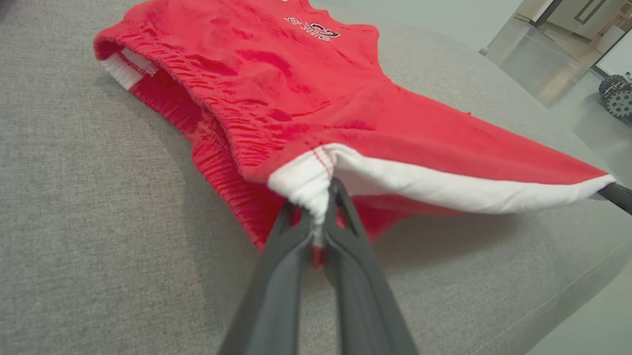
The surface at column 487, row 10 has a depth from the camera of 103.7 centimetres.
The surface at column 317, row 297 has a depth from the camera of 16.9 centimetres.
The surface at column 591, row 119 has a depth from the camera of 228.9 centimetres.
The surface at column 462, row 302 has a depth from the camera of 21.6 centimetres.
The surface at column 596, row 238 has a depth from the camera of 34.8 centimetres.
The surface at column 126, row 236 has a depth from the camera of 14.4 centimetres.
